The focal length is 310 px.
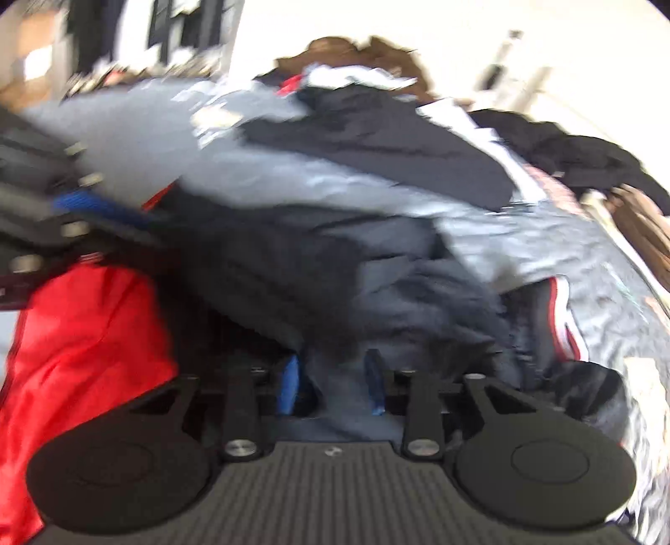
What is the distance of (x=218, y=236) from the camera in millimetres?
183

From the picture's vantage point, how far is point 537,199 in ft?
1.41

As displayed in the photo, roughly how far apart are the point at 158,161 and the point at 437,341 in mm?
306

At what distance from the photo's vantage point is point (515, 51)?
1.11 metres

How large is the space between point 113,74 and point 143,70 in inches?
8.10

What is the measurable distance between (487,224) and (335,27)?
6.065 feet

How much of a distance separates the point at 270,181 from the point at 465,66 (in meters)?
1.85

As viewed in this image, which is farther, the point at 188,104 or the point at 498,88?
the point at 498,88

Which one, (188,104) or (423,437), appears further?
(188,104)

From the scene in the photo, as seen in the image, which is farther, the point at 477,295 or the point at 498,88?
the point at 498,88

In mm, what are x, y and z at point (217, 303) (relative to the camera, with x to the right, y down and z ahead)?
(-58, 11, 152)

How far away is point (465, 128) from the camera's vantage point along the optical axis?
457 millimetres

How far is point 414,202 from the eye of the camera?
33.8 cm

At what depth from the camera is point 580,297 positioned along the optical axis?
13.55 inches

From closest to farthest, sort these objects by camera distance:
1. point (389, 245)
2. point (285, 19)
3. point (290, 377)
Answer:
point (290, 377), point (389, 245), point (285, 19)

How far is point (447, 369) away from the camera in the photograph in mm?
183

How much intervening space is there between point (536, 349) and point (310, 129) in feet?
1.14

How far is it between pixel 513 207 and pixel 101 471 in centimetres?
54.4

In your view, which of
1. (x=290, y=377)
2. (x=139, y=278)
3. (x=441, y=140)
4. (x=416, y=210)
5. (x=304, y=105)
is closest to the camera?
(x=290, y=377)

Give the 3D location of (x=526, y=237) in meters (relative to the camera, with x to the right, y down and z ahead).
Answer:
(0.292, -0.068, 0.397)

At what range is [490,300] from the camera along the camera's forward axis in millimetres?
234

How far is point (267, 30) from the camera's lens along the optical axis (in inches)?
50.79

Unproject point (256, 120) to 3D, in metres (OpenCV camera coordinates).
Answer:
(-0.091, -0.194, 0.331)
